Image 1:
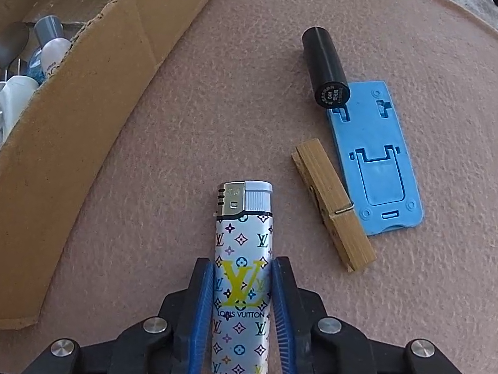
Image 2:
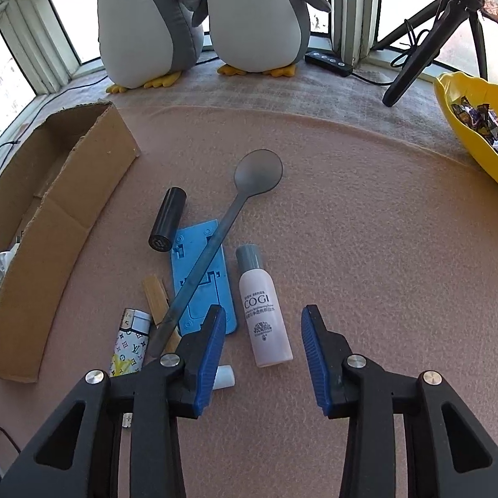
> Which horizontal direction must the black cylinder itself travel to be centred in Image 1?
left
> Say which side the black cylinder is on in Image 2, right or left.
left
